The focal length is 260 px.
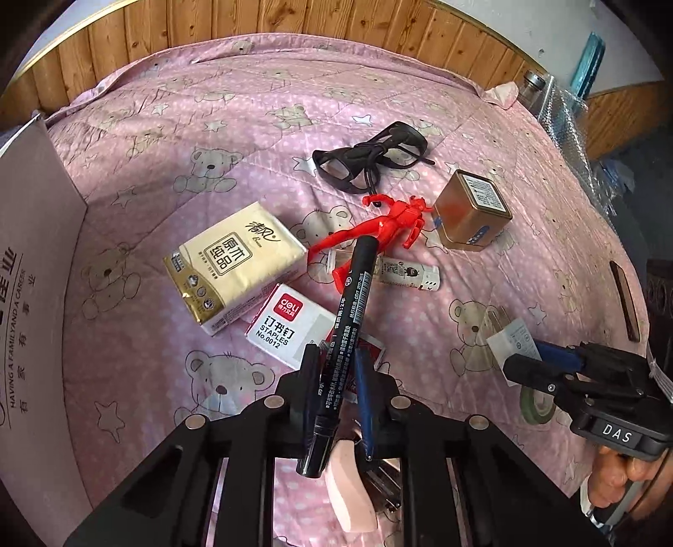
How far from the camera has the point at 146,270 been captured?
148 millimetres

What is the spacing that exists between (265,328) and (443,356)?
0.116 m

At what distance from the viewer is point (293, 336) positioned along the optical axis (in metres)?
0.136

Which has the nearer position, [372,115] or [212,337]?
[212,337]

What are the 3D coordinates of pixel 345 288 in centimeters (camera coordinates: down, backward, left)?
(0.2, -13.8, -0.5)

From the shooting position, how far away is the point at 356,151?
20.5 centimetres

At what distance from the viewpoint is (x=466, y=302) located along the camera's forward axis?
0.600 ft

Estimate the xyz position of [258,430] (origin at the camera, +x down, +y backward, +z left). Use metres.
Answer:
(0.043, -0.066, 0.023)

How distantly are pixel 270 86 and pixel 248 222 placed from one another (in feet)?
0.963

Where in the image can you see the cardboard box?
(38,274)

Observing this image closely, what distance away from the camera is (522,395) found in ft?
0.509

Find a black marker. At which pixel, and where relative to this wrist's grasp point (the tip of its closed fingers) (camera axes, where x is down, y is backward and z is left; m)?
(343, 337), offset (-0.010, 0.006, -0.004)

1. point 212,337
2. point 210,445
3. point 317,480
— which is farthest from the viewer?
point 212,337

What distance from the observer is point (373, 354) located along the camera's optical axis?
149 millimetres

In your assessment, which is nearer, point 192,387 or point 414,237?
point 192,387

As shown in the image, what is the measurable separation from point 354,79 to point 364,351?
45.9 cm

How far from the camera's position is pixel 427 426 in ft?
0.222

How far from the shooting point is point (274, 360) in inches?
5.60

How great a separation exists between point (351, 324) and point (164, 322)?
0.116 metres
